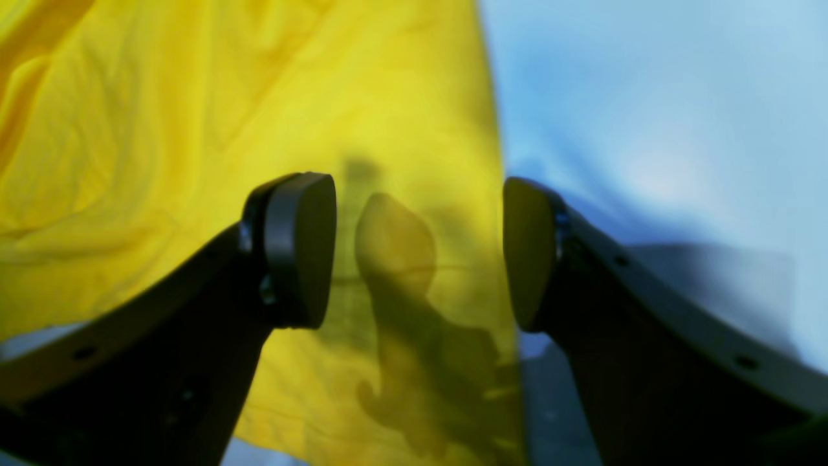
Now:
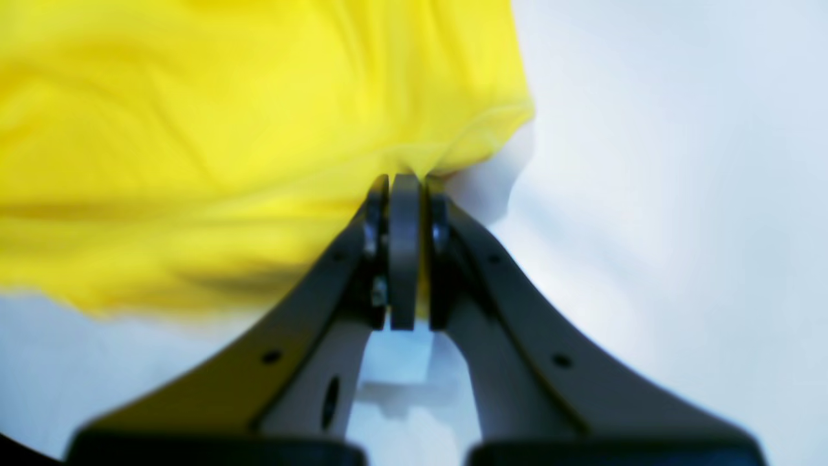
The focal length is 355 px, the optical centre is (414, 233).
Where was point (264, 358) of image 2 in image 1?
on the gripper
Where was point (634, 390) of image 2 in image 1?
on the gripper
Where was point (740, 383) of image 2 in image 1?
out of view
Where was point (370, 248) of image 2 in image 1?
on the gripper
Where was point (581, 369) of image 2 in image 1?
on the gripper
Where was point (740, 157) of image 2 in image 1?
out of view
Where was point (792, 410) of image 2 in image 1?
out of view
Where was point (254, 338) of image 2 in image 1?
on the gripper
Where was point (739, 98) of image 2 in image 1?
out of view
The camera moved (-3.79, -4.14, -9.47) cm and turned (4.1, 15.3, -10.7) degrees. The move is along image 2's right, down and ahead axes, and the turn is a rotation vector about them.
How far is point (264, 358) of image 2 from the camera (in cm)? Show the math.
In image 1: it moves with the camera, so can't triangulate
Depth by eye ≈ 5.9 cm
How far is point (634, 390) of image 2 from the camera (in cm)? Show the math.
In image 1: it moves with the camera, so can't triangulate
Depth by eye ≈ 5.3 cm
